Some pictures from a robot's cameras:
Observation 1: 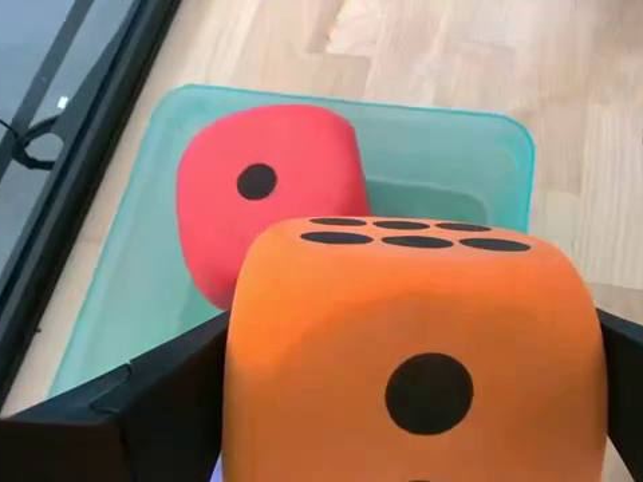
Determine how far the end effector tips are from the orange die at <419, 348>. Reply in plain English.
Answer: About 3.6 cm.
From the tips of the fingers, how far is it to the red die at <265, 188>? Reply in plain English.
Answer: I'd put it at 8.6 cm.
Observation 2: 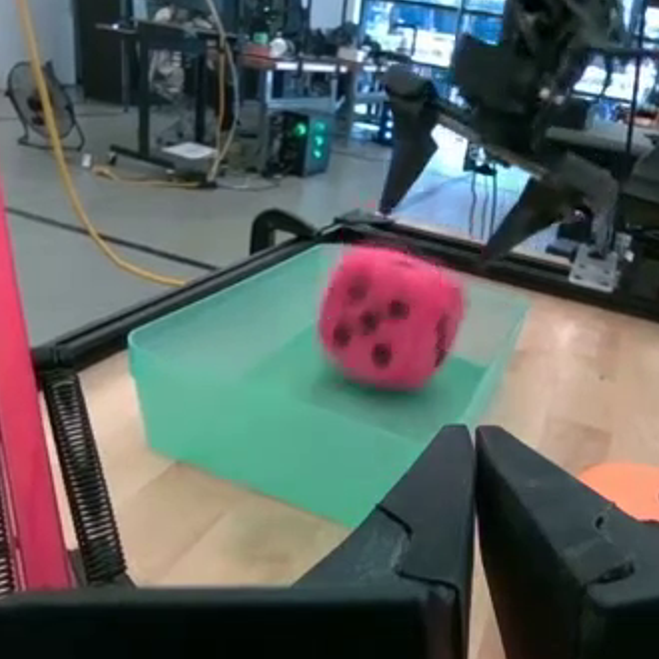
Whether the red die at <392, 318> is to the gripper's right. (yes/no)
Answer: No.
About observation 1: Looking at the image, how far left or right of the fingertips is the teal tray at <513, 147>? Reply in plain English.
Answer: Best guess: 7.6 cm to the right.
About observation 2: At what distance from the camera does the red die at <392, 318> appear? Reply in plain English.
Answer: 45.0 cm, roughly.
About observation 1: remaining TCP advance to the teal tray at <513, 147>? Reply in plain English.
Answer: 16.7 cm from the fingertips.
